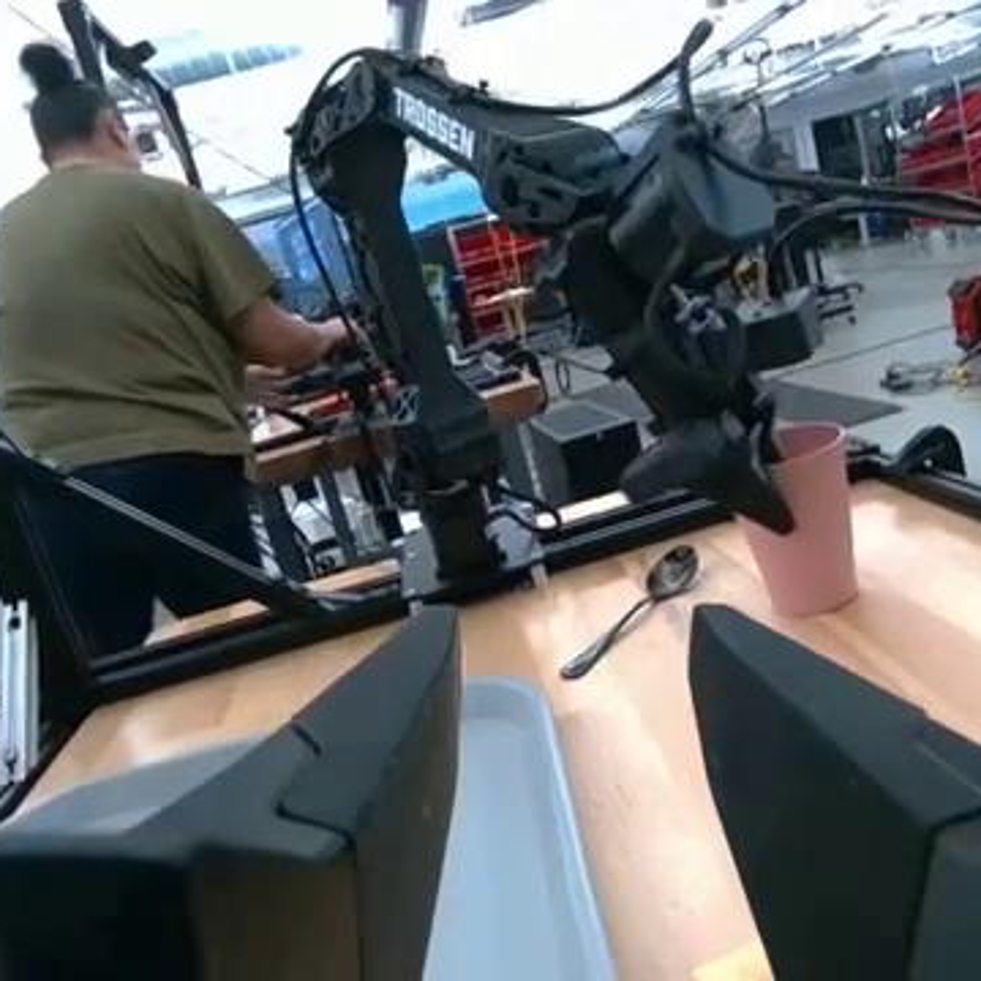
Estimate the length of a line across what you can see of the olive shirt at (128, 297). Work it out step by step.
Physical span: about 44.9 cm
Edges: (128, 173), (128, 456)
Apparent span = 456 - 173 = 283 px
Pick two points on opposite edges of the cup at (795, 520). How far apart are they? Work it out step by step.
Physical span: about 12.5 cm
Edges: (789, 426), (803, 616)
Apparent span = sqrt((803 - 789)^2 + (616 - 426)^2) = 191 px
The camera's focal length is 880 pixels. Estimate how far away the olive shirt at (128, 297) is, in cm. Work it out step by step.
Depth = focal length * physical span / apparent span = 880 * 44.9 / 283 = 139.6 cm
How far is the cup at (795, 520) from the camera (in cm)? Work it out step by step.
Depth = focal length * physical span / apparent span = 880 * 12.5 / 191 = 57.6 cm
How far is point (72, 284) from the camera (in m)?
1.336
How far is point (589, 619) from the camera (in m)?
0.658
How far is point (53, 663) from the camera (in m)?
0.742
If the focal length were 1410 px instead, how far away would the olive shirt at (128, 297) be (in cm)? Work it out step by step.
Depth = focal length * physical span / apparent span = 1410 * 44.9 / 283 = 223.7 cm
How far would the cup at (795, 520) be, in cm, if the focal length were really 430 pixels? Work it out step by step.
Depth = focal length * physical span / apparent span = 430 * 12.5 / 191 = 28.1 cm
